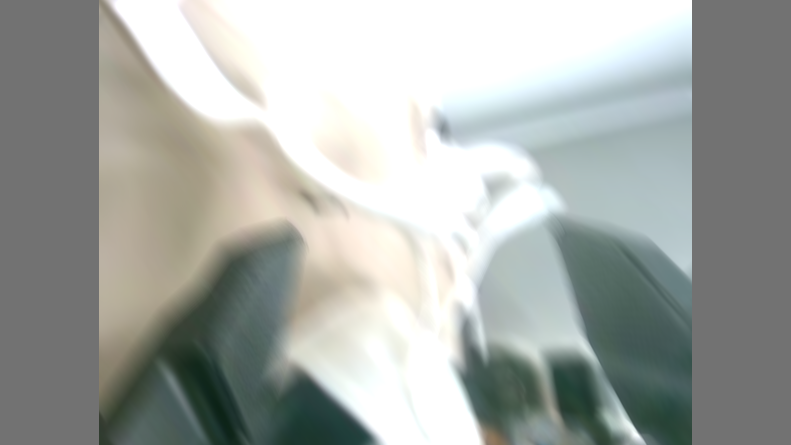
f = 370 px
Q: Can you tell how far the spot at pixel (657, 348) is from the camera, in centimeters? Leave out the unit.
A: 6.3
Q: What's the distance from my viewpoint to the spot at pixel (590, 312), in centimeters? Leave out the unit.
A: 8.3
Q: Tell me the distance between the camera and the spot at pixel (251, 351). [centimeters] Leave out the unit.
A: 6.8
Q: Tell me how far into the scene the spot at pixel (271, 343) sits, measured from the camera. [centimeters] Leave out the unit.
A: 7.7
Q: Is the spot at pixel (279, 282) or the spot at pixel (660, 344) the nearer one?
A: spot at pixel (660, 344)
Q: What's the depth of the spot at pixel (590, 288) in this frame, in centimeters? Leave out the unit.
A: 8.3
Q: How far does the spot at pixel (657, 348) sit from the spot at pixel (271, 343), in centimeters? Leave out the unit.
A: 7.4
